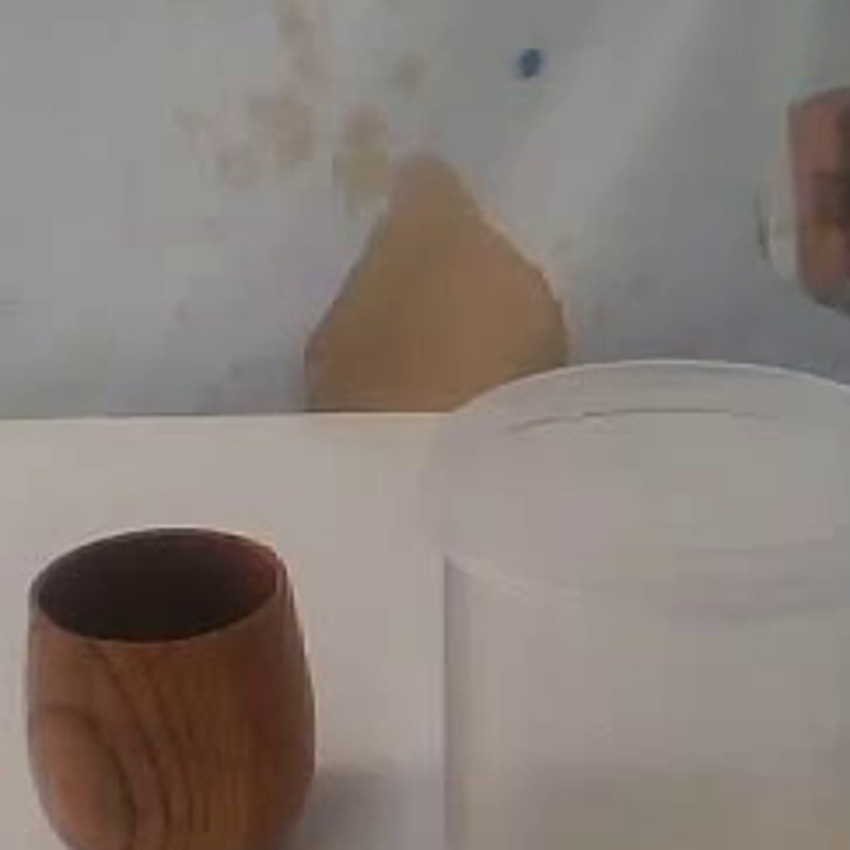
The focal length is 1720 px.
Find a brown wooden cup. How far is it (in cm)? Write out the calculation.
Pixel: (173, 701)
Edges: (26, 710), (313, 710)
Size in pixels = 313 - 26 = 287 px
True size ~ 7.1 cm
Distance from the camera = focal length * true size / size in pixels = 1720 * 7.1 / 287 = 42.6 cm
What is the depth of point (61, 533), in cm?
62.8
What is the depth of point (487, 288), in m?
0.70
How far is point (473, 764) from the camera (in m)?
0.35
